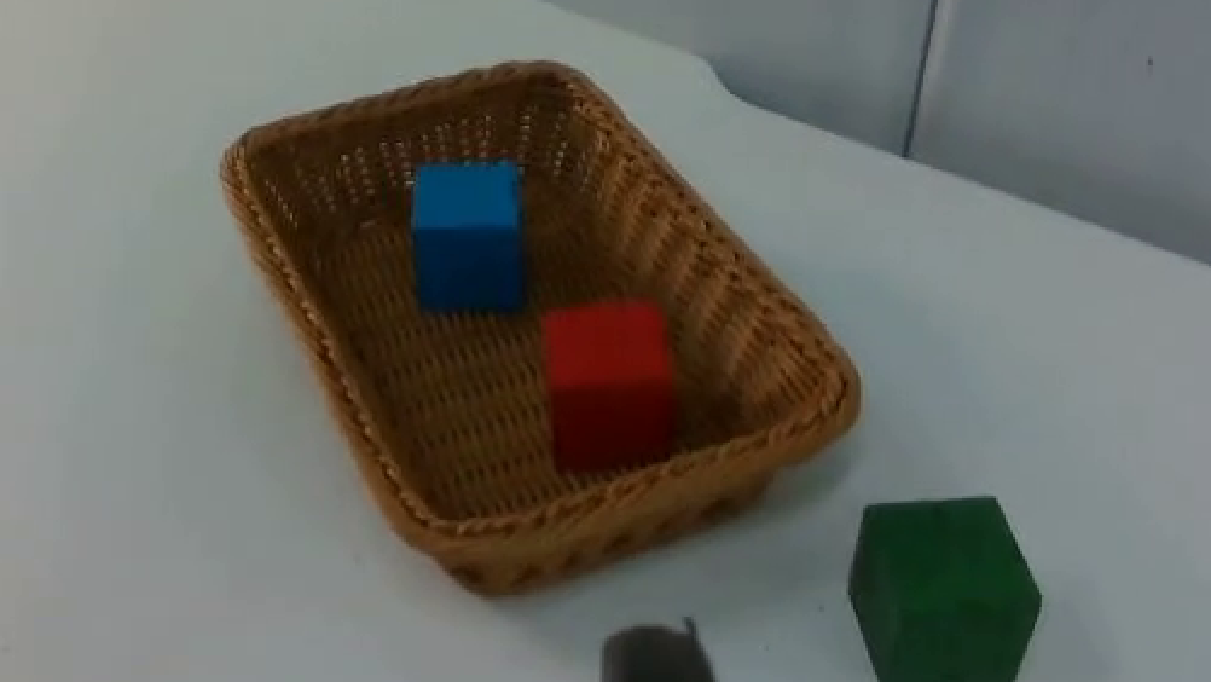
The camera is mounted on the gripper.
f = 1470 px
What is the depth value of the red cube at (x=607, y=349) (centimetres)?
59.6 centimetres

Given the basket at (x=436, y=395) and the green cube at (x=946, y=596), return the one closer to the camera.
the green cube

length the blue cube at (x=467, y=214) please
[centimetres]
6.8 centimetres

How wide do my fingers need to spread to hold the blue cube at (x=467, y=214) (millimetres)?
48 millimetres

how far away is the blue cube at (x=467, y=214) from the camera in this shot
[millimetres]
667 millimetres

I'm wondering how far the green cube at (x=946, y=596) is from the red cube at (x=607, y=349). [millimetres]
160 millimetres

